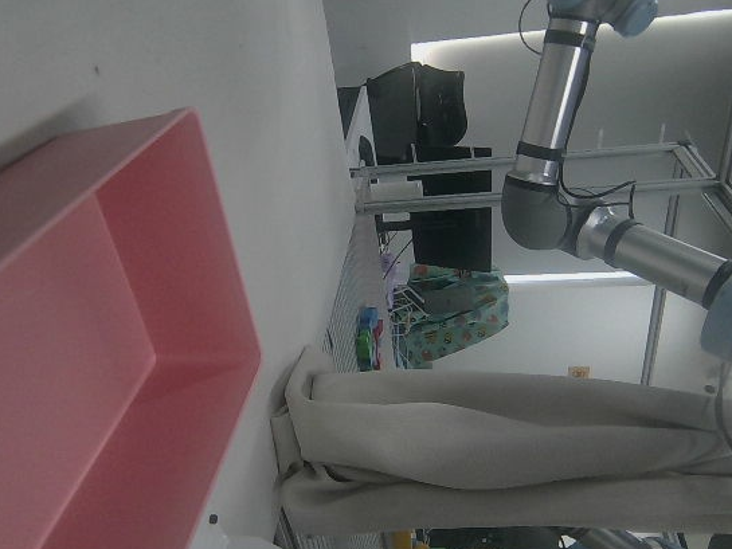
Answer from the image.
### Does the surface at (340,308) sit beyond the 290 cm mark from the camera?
no

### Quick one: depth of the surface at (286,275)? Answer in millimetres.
1009 mm

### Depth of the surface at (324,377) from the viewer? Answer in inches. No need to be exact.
39 in

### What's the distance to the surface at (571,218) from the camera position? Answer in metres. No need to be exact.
1.11 m

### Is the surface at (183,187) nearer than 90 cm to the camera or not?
yes

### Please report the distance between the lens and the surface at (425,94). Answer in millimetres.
2820 mm

